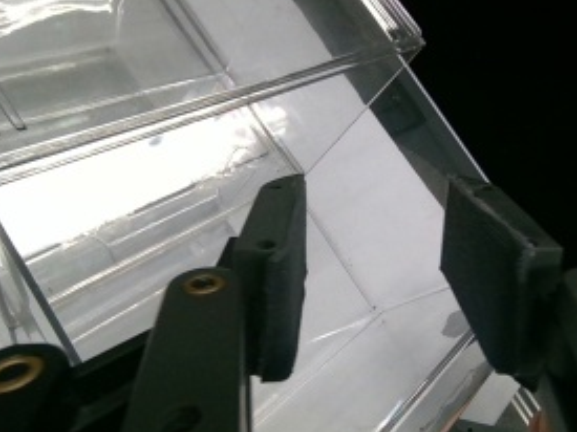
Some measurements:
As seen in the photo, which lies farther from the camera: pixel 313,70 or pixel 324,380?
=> pixel 324,380
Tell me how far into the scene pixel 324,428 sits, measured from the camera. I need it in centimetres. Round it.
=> 32 centimetres
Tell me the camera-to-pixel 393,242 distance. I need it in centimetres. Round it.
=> 42 centimetres
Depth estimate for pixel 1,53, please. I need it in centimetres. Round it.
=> 34 centimetres
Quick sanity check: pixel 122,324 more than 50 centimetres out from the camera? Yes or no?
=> no
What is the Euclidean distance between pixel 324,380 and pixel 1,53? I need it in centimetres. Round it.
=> 32 centimetres
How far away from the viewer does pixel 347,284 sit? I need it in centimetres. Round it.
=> 38 centimetres
